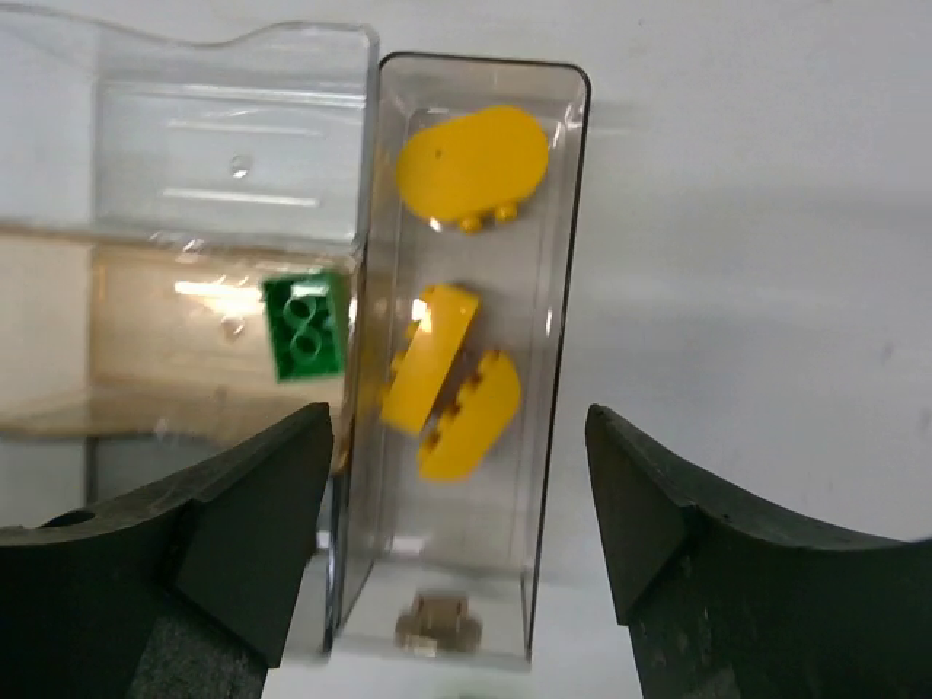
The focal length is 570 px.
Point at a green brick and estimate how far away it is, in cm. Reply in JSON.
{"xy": [307, 328], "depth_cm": 25.2}
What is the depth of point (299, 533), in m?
0.124
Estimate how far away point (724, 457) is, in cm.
27.1
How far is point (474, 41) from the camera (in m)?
0.260
